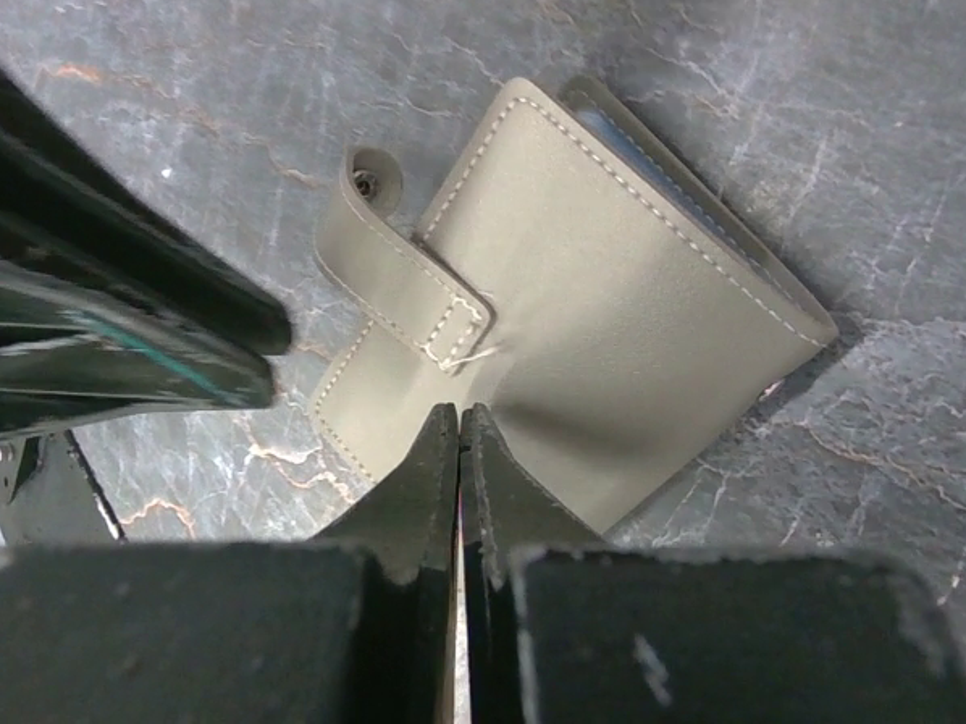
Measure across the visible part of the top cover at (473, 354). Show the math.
Physical size ≈ 10.4 cm
Edges: (353, 467), (679, 163)
Size in the image = sqrt((679 - 353)^2 + (467 - 163)^2) = 446 px
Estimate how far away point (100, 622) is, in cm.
3.2
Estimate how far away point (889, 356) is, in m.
0.123
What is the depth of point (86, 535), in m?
0.351
